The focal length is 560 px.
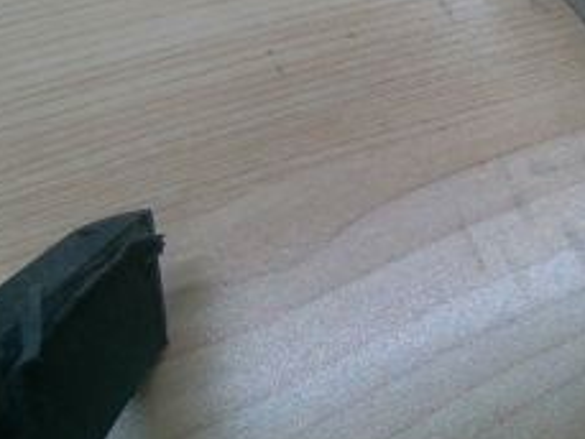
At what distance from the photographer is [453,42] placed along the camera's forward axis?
0.405 feet

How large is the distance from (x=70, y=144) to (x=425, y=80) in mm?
78

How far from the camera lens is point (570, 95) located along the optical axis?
11.4cm

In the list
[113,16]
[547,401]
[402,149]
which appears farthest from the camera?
[113,16]

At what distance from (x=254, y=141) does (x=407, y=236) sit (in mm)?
38

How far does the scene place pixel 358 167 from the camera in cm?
11.3

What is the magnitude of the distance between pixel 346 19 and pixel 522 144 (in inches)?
2.03

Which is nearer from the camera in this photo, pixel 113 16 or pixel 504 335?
pixel 504 335

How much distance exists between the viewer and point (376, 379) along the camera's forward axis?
0.312 ft

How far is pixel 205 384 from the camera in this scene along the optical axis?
99 millimetres

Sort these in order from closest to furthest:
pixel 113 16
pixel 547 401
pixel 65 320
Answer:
1. pixel 65 320
2. pixel 547 401
3. pixel 113 16

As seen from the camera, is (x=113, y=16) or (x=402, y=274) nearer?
(x=402, y=274)

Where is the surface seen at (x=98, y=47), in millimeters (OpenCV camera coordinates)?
(-45, -41, 135)

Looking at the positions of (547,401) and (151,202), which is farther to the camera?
(151,202)

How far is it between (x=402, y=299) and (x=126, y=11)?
97 millimetres

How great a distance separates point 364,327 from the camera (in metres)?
0.099

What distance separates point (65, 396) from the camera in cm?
6.9

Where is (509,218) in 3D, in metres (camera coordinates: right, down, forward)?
(0.042, 0.000, 0.104)

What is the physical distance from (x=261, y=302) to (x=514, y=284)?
47 mm

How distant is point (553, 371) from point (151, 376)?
0.228ft

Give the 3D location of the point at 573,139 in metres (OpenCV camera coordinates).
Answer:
(0.059, -0.017, 0.109)

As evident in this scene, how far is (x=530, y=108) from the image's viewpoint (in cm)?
11.4

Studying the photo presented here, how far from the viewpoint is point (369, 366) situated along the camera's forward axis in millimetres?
96
